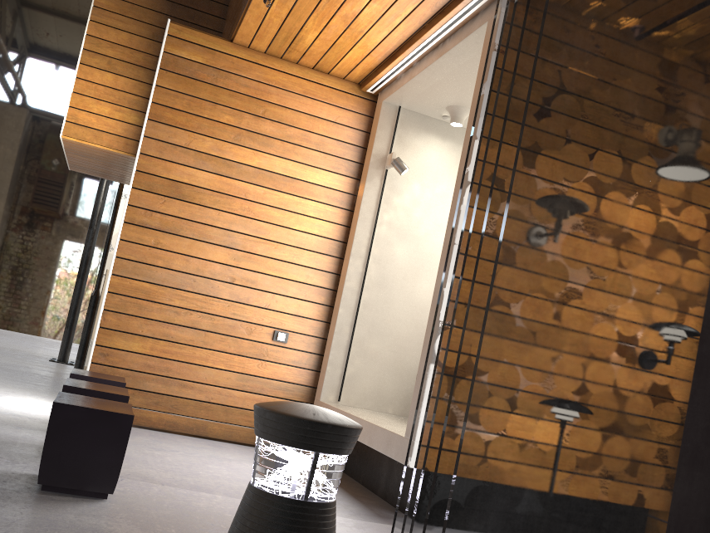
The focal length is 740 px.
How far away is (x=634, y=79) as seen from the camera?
152 centimetres

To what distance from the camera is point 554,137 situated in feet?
4.78

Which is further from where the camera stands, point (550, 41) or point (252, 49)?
point (252, 49)

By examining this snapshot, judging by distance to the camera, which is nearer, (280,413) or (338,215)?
(280,413)

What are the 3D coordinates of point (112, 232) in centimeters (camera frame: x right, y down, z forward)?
(-287, -41, 868)

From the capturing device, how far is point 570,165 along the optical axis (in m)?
1.46

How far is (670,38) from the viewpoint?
156 centimetres

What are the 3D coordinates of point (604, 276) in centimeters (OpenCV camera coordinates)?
(50, 2, 148)

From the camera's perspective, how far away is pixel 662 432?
4.93 feet

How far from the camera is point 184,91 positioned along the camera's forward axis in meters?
5.69

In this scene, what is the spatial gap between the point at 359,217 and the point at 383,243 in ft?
0.94

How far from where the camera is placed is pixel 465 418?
1.37 meters

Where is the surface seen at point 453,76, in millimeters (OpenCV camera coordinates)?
(693, -1329, 5264)

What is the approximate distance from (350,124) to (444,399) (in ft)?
15.9

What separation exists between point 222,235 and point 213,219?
0.45ft

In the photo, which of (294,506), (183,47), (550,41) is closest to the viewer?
(550,41)

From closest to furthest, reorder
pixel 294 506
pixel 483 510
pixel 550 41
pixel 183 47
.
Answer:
pixel 483 510
pixel 550 41
pixel 294 506
pixel 183 47

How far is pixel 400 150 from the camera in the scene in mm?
6042

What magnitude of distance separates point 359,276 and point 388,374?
0.82 m

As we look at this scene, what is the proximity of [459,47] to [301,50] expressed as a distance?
1438 millimetres

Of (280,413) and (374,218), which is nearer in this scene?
(280,413)

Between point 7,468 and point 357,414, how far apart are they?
2356 millimetres

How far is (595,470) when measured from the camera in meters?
1.45
